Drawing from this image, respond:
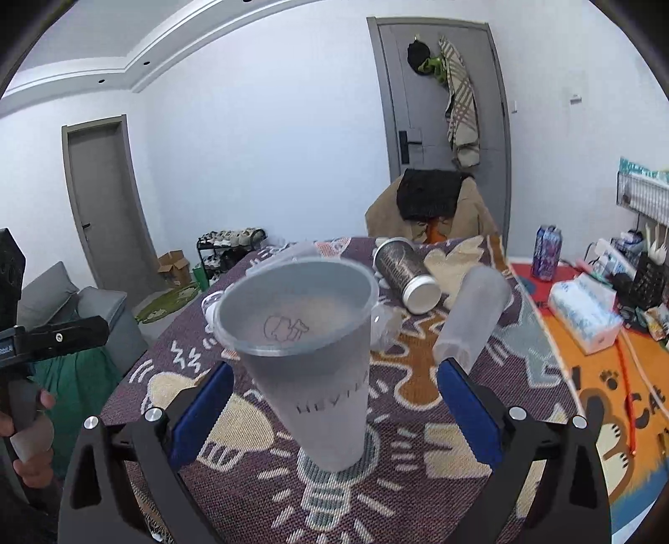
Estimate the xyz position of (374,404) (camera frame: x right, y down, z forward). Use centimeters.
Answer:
(4.5, 13.4, 26.9)

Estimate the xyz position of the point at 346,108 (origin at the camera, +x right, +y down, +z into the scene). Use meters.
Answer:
(0.085, -1.228, 1.467)

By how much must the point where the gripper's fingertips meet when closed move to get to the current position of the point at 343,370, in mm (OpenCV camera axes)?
(3, 4, -10)

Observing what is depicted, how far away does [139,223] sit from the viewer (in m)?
2.116

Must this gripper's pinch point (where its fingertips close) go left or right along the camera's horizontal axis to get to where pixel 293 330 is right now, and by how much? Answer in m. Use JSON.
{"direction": "left", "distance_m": 0.027}

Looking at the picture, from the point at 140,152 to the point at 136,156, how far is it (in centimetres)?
7.4

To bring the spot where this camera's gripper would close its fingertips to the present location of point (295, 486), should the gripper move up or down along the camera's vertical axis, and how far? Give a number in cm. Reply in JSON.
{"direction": "down", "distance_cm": 15.4}

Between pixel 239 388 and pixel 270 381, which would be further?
pixel 239 388

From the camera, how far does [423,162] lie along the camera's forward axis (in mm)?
1537

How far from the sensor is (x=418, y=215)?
1.015m

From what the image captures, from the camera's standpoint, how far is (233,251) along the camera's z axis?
6.651 ft

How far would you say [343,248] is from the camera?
630 mm

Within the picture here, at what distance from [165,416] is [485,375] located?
1.080ft

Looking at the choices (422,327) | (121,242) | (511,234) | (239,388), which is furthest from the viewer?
(121,242)

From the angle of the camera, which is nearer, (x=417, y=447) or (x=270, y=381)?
(x=270, y=381)

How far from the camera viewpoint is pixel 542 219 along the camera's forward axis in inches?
41.75

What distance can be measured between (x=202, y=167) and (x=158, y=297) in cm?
148.4

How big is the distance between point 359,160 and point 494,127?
1.021 metres

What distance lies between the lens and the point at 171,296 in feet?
7.634

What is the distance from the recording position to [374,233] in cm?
117.0

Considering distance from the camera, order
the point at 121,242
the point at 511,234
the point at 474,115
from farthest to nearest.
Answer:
the point at 121,242, the point at 511,234, the point at 474,115

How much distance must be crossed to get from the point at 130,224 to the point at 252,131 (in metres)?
1.648

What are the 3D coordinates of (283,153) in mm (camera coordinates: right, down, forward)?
(-381, -997, 1718)

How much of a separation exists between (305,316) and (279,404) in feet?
0.187

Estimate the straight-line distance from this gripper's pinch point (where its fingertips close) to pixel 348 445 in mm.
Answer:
98

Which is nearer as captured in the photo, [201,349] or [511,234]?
[201,349]

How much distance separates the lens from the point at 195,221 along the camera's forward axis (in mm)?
2170
